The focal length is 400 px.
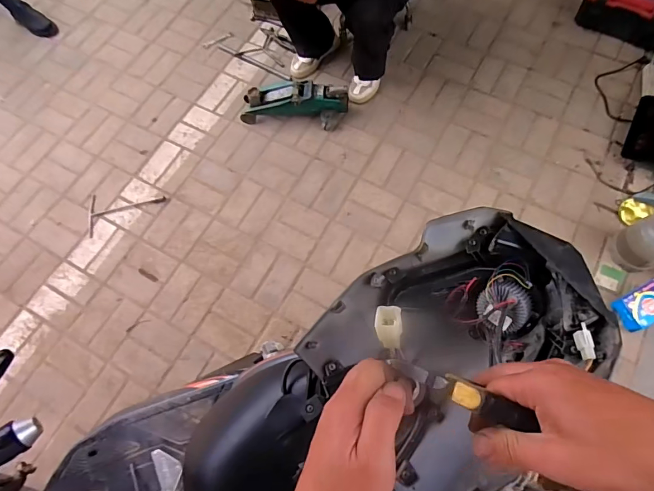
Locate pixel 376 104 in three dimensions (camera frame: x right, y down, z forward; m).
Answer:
(0.201, -0.556, 1.557)

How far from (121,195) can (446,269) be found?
1.374 m

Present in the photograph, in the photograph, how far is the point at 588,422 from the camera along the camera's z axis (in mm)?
220

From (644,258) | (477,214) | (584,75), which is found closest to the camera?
(477,214)

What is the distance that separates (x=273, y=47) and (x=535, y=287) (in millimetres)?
1601

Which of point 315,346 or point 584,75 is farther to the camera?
point 584,75

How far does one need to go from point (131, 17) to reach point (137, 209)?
0.920 meters

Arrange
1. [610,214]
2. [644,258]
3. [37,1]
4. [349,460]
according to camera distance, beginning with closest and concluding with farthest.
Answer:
[349,460] → [644,258] → [610,214] → [37,1]

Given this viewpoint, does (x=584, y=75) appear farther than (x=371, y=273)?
Yes

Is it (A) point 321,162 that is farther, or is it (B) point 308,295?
(A) point 321,162

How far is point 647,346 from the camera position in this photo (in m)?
1.201

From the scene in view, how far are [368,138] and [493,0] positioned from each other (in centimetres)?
88.6

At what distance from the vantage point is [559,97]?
1.544 meters

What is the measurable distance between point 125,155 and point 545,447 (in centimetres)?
166.2

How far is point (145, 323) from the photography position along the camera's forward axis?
134.8 centimetres

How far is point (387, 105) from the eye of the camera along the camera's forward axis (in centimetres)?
155.3

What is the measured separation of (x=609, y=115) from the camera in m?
1.485

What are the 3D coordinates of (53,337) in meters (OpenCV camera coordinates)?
(-0.871, 0.296, 1.356)

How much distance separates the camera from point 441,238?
481mm

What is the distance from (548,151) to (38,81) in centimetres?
202.7

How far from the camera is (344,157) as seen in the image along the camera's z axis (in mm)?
1506

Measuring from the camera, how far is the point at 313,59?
163.5 centimetres

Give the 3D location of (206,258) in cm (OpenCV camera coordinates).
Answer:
(-41.2, 4.4, 141.4)
